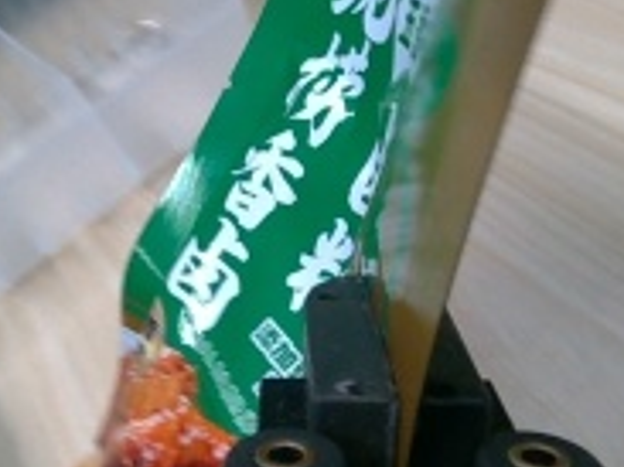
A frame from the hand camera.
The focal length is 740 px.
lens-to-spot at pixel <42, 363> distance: 0.292 m
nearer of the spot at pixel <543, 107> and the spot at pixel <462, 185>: The spot at pixel <462, 185>
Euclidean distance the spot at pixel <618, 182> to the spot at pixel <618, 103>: 0.040 m
